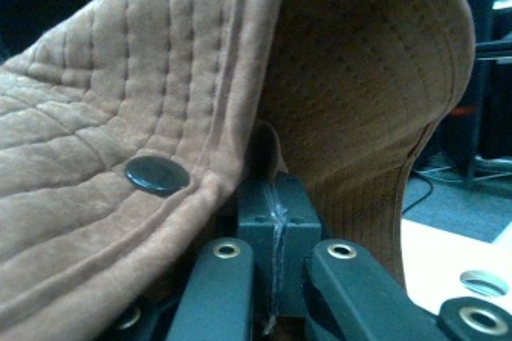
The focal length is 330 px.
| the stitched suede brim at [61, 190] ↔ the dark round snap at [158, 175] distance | 2.2 centimetres |
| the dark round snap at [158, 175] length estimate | 1.5 centimetres |
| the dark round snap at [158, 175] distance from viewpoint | 8.3 centimetres |
